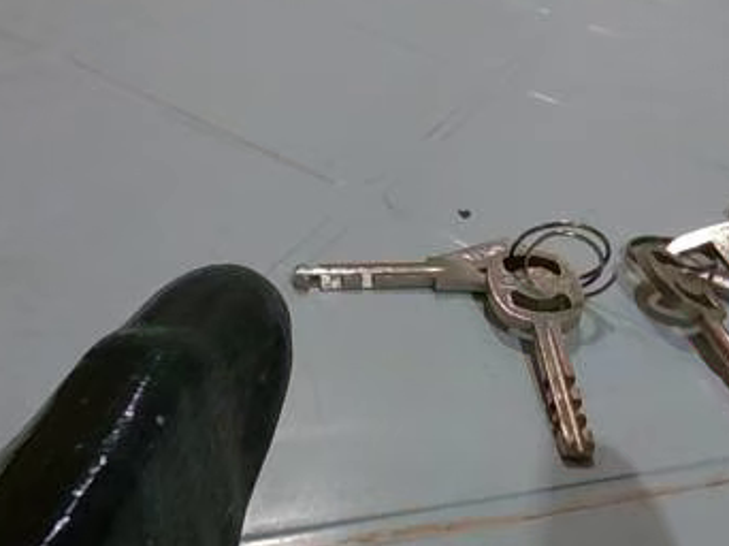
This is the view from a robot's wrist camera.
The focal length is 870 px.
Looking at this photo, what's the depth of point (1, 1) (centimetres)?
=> 30.5 cm
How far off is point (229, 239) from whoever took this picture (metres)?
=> 0.196 m
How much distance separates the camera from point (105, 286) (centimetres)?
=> 17.8 cm
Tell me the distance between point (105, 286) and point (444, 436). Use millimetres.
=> 74 mm
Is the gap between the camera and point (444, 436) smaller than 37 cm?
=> yes
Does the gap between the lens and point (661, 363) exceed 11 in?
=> no
